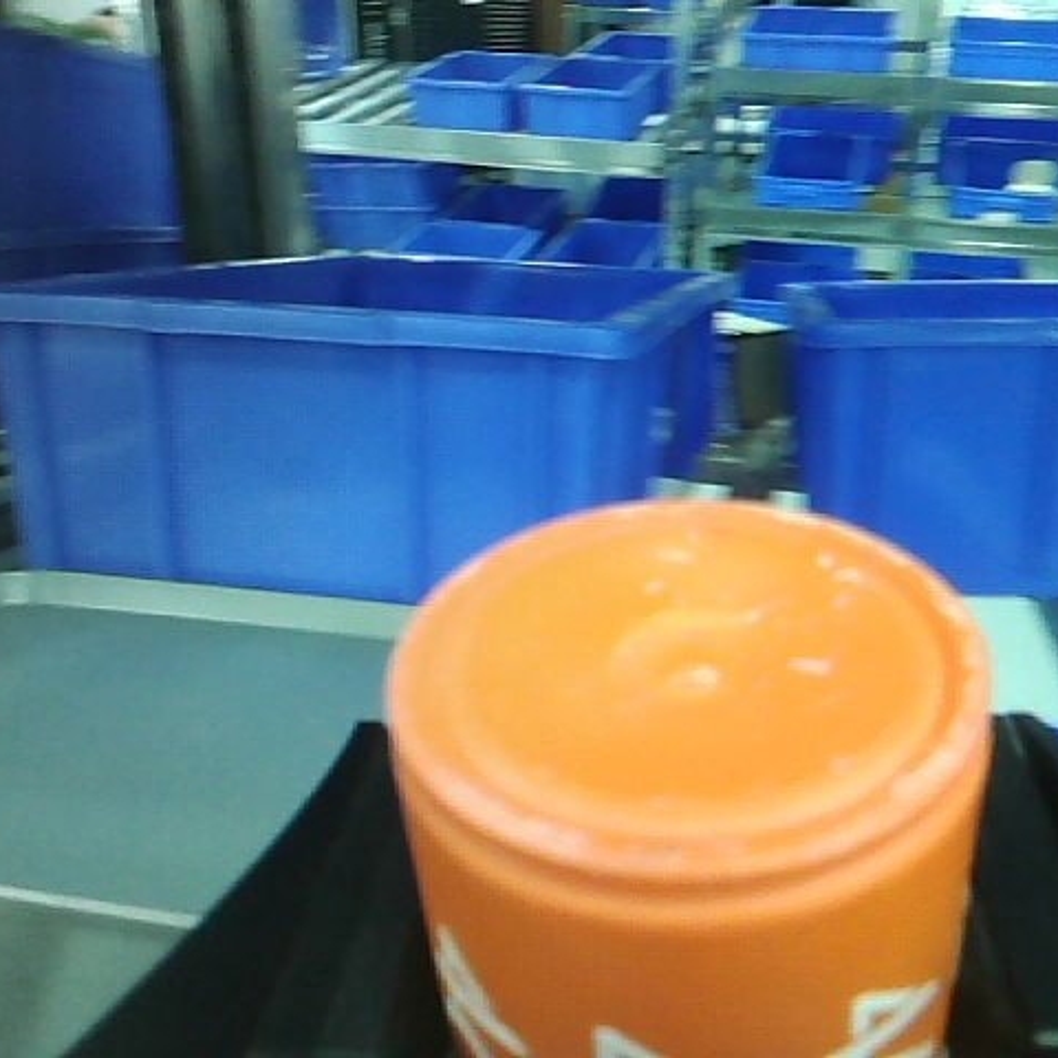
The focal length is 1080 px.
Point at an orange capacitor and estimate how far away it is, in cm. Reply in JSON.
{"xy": [688, 662], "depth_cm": 8.4}
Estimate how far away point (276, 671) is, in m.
0.516
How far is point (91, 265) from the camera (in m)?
0.950
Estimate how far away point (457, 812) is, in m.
0.074
